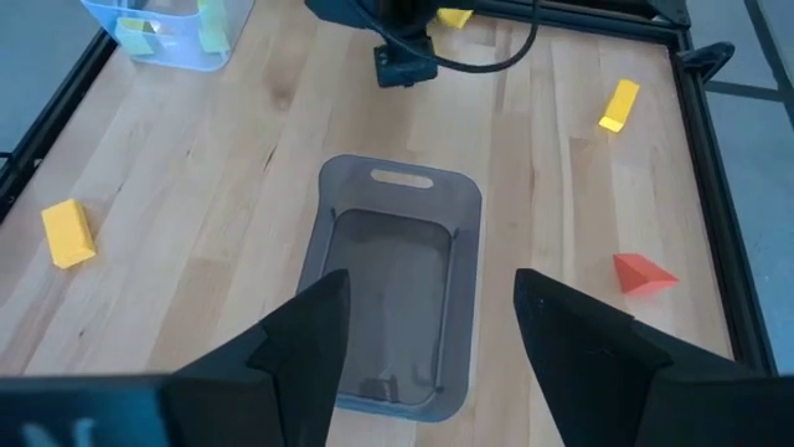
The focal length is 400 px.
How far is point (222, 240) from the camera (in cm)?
39.6
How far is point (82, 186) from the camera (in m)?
0.412
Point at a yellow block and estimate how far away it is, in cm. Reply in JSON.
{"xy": [67, 231], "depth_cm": 37.5}
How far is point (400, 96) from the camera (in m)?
0.488
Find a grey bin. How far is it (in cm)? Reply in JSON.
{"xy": [395, 234], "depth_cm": 41.0}
